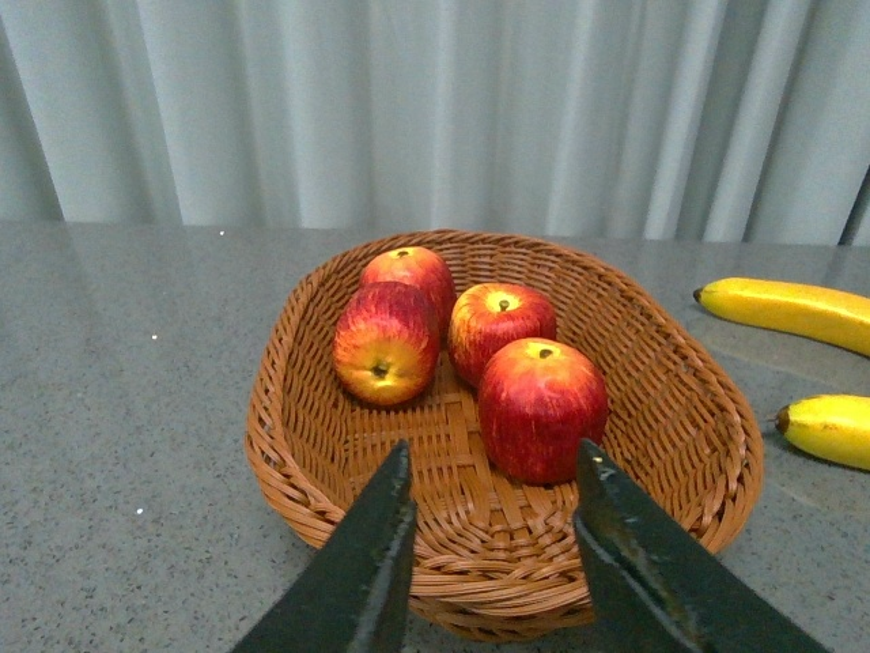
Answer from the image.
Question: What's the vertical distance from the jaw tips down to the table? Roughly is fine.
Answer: The tips are 153 millimetres up.

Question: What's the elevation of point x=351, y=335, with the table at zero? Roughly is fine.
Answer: It's 66 millimetres up.

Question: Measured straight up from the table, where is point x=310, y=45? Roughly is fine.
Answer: It's 202 millimetres up.

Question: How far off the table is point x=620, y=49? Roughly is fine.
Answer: Its height is 205 millimetres.

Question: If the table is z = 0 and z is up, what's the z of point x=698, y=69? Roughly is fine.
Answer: Its height is 189 millimetres.

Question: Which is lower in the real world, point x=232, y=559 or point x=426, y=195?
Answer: Point x=232, y=559 is lower.

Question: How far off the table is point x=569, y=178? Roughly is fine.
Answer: It's 68 millimetres up.

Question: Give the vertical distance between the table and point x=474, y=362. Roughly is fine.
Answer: It's 43 millimetres up.

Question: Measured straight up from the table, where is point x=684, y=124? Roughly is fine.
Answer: It's 134 millimetres up.

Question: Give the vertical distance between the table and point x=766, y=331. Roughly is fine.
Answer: Its height is 0 millimetres.

